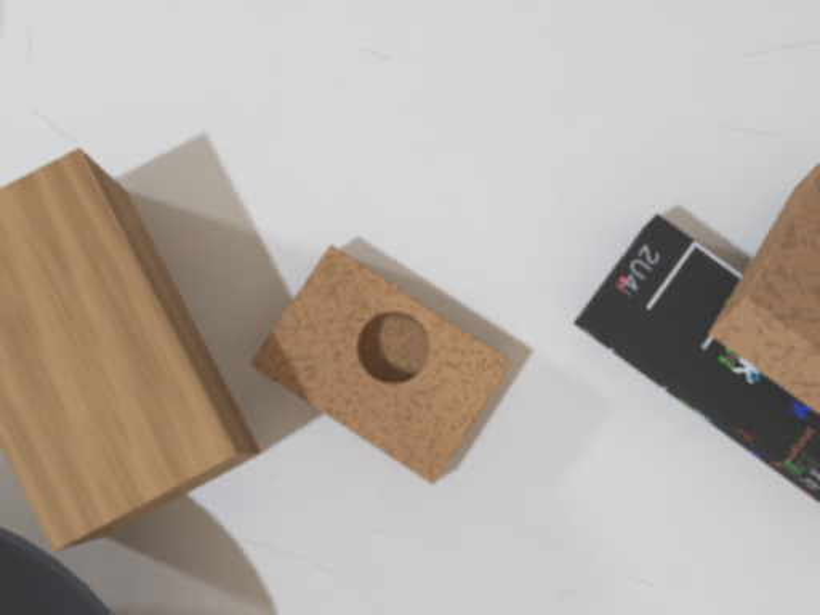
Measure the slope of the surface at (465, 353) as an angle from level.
approximately 0 degrees
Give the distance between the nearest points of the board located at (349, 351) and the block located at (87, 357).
approximately 0.01 m
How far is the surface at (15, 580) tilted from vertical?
approximately 35 degrees
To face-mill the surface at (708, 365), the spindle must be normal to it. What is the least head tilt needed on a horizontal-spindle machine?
approximately 90 degrees
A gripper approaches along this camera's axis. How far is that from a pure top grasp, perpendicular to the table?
approximately 6 degrees
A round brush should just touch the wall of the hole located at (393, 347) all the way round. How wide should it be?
approximately 0.02 m
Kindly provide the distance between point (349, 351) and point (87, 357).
approximately 0.08 m
